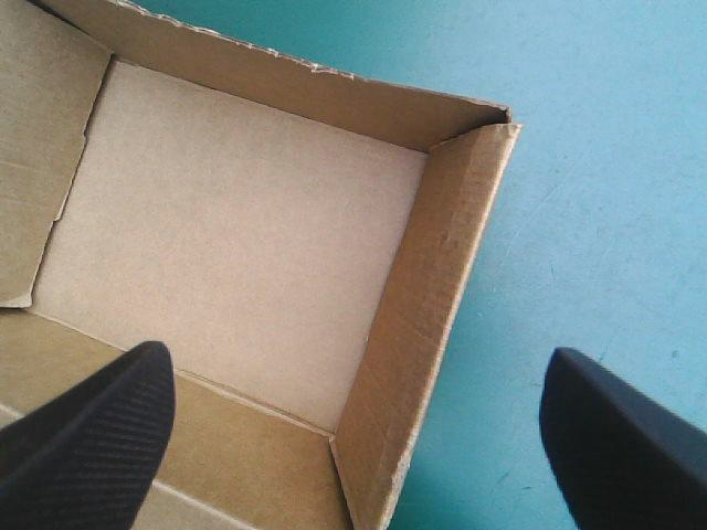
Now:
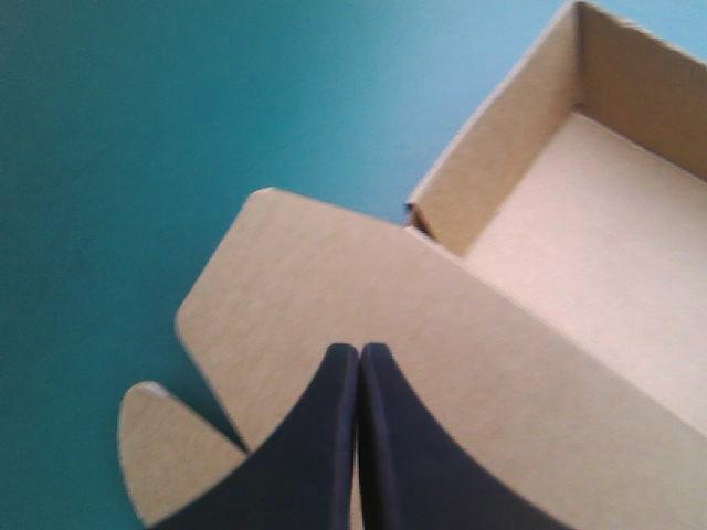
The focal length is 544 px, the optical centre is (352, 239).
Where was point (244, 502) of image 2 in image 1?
on the gripper
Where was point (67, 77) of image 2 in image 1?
out of view
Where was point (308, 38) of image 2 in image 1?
out of view
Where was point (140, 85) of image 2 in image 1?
out of view
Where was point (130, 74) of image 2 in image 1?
out of view
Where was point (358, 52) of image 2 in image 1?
out of view
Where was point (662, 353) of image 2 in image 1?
out of view
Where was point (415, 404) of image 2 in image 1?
on the gripper
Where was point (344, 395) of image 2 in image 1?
on the gripper
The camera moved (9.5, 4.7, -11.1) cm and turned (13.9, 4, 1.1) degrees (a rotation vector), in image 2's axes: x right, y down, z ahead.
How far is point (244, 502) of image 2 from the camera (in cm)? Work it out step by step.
Match in image 1: it moves with the camera, so can't triangulate
Depth by eye ≈ 6.4 cm
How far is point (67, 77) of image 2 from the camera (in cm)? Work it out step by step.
Match in image 1: out of view, so can't triangulate
Depth by eye ≈ 50.2 cm
